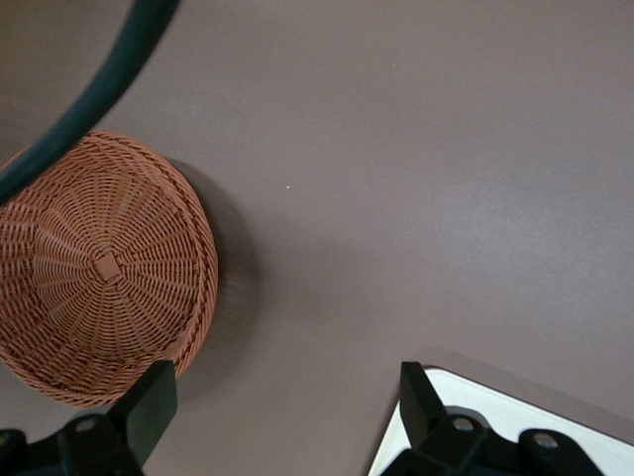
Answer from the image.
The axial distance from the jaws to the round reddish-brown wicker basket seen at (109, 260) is 28cm.
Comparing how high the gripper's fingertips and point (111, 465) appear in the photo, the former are higher.
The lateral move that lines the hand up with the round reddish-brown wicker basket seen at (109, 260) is 23cm to the left.
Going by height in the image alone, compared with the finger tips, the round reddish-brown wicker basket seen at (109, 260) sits higher.
